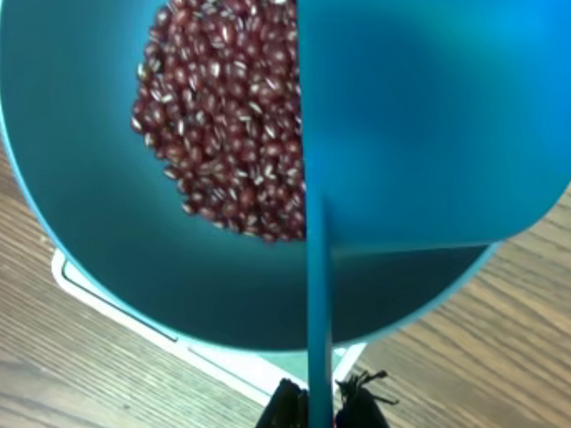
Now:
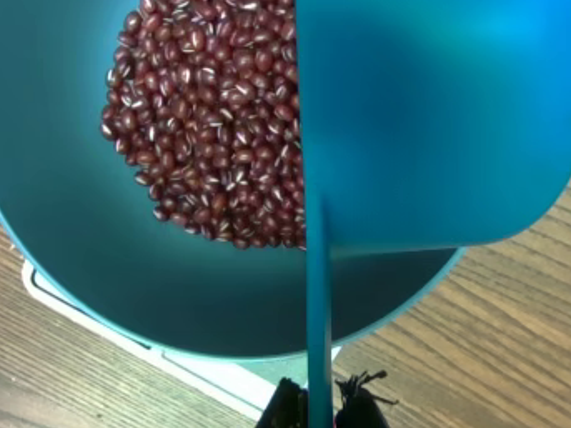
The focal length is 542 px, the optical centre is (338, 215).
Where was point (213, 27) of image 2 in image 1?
[243, 21]
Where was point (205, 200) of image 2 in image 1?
[233, 194]
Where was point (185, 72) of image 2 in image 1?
[215, 66]
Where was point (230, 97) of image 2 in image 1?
[260, 91]
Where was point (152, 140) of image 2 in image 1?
[181, 134]
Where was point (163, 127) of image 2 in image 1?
[193, 121]
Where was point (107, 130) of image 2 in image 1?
[137, 124]
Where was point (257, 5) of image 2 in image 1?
[286, 0]
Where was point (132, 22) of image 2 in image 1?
[162, 17]
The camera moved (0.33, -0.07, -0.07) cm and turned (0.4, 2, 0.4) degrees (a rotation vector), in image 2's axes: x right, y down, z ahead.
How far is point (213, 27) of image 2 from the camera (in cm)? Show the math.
Match in image 1: (243, 21)
Lens distortion: small
Without the rotation = (243, 21) rotated by (-0.4, -2, -0.4) degrees = (222, 25)
Parallax in x = 222 - 213 = 9 px, too small to triangulate
Estimated depth ≈ 19.8 cm
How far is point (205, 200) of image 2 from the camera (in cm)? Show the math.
Match in image 1: (233, 194)
Lens distortion: small
Without the rotation = (233, 194) rotated by (-0.4, -2, -0.4) degrees = (213, 198)
Parallax in x = 213 - 205 = 8 px, too small to triangulate
Estimated depth ≈ 20.8 cm
